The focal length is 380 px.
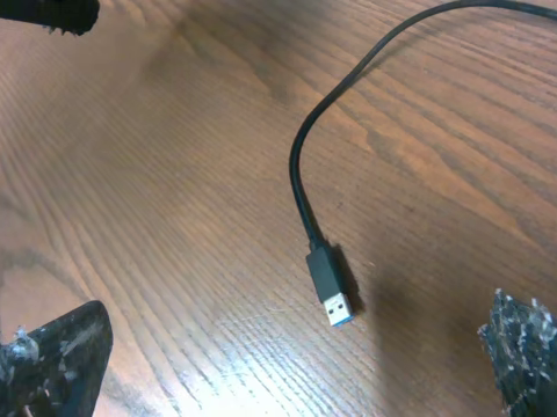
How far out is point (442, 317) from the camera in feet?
0.563

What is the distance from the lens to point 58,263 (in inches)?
10.43

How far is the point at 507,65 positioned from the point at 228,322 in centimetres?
21.3

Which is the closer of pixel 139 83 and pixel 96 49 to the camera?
pixel 139 83

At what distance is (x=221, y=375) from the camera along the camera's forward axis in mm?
197

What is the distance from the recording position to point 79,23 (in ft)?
0.535

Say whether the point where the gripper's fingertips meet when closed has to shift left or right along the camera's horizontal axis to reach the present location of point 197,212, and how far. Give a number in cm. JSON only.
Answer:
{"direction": "left", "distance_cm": 5.4}

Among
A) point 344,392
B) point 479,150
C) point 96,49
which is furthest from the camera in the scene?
point 96,49

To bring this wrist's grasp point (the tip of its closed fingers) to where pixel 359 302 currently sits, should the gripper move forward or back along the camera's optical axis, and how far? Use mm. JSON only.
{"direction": "forward", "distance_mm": 92}

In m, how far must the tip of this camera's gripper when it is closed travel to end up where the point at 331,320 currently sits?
0.089

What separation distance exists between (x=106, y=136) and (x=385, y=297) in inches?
9.50

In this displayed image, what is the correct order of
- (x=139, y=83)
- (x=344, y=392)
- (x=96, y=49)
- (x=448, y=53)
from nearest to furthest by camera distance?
(x=344, y=392), (x=448, y=53), (x=139, y=83), (x=96, y=49)

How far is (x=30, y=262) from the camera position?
0.274 m

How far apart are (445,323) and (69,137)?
0.308 meters

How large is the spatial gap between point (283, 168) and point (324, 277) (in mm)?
76

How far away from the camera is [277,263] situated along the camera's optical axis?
8.22 inches

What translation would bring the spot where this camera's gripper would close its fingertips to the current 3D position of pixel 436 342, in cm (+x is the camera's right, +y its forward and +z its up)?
(6.9, 7.4, -2.7)

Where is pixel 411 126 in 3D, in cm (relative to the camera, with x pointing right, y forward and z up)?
(7.6, 21.3, 4.7)

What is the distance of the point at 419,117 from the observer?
0.213 meters

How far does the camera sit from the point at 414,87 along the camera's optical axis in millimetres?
222

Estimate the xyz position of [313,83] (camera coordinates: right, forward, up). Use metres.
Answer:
(0.024, 0.248, 0.083)

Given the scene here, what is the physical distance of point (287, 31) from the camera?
0.275 m

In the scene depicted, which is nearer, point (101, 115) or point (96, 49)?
point (101, 115)

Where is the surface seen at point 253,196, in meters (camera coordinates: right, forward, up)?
(-0.015, 0.231, 0.007)

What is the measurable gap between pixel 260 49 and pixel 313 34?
0.041m

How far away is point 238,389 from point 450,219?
0.452 ft

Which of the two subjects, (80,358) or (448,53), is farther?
(448,53)
